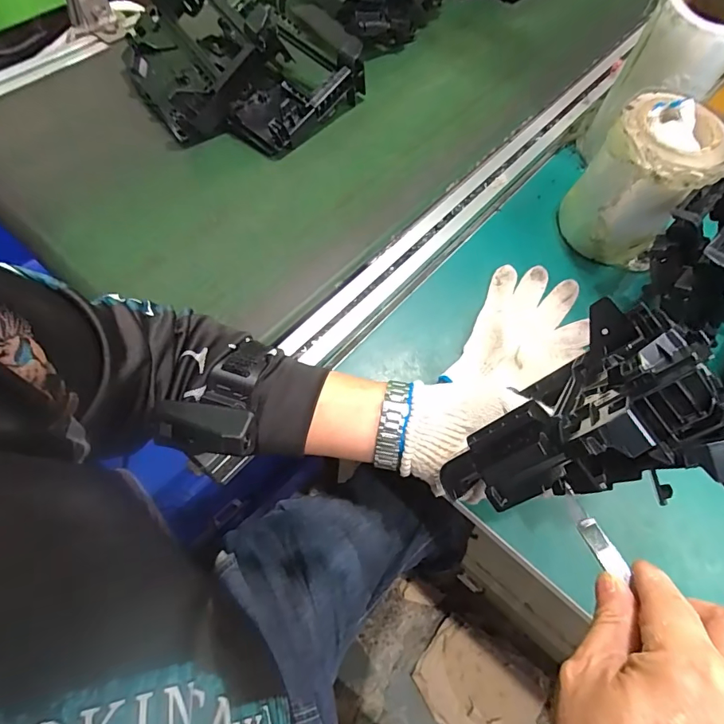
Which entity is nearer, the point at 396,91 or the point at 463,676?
the point at 396,91

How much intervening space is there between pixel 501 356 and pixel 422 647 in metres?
0.95

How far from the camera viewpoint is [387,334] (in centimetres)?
51.6

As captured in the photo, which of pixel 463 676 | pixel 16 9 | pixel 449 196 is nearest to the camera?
pixel 449 196

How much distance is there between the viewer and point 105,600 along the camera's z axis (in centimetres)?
20.8

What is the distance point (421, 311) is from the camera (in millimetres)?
532

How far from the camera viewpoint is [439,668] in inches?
42.64

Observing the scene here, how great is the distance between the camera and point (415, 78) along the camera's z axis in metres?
0.67

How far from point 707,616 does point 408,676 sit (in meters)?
1.08

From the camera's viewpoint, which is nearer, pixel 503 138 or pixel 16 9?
pixel 503 138

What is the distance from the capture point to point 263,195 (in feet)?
1.79

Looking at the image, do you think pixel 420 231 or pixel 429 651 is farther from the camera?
pixel 429 651

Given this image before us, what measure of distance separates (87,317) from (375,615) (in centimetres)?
110.2

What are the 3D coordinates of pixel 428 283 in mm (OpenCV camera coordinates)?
(83, -96, 549)

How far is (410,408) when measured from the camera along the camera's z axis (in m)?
0.34

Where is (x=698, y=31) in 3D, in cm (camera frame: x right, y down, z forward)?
(35.7, -35.1, 46.1)

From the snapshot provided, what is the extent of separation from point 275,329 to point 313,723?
35.1 centimetres

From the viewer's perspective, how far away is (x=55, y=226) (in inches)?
21.07

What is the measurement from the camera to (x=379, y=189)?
1.771 ft

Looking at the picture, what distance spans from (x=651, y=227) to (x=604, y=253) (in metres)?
0.06

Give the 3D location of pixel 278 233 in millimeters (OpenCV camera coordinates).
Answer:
(-95, -147, 518)

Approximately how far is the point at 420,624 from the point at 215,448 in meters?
1.07

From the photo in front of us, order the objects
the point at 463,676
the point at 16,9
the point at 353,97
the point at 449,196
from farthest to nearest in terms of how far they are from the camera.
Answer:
the point at 463,676
the point at 16,9
the point at 353,97
the point at 449,196
